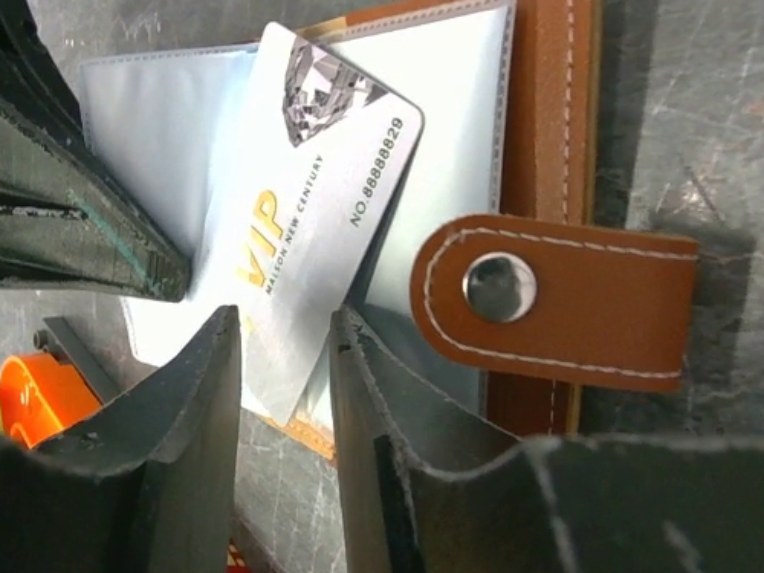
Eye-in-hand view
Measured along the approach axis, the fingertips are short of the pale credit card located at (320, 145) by 0.03 m.
